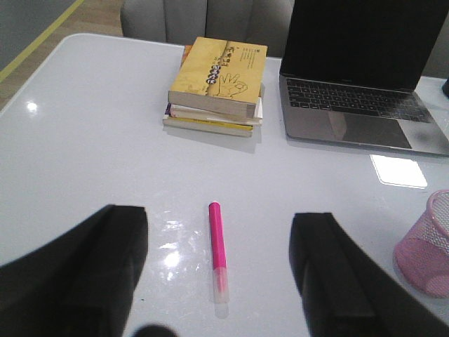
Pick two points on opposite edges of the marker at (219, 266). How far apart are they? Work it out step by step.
Actual size ~ 12.6 cm
Edges: (214, 201), (222, 303)
Size in pixels = sqrt((222 - 214)**2 + (303 - 201)**2) = 102 px
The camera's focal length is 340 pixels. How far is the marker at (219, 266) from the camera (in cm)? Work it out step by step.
Depth = focal length * actual size / size in pixels = 340 * 12.6 / 102 = 42.0 cm
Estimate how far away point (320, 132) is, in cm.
61.1
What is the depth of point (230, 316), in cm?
36.9
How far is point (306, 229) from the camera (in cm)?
10.0
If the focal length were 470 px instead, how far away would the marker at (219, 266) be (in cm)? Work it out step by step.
Depth = focal length * actual size / size in pixels = 470 * 12.6 / 102 = 58.1 cm
